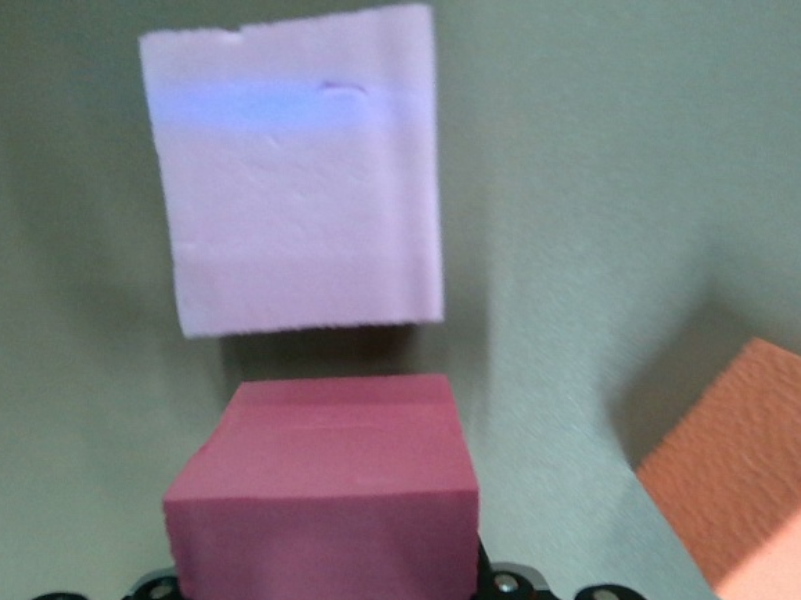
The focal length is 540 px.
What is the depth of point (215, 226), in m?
0.114
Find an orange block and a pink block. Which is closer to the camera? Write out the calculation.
Orange block: pixel (733, 478), depth ≈ 14.0 cm
Pink block: pixel (320, 518), depth ≈ 9.7 cm
Compare the depths: 9.7 < 14.0
Answer: pink block
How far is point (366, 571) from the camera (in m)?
0.100
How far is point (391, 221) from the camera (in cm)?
11.2
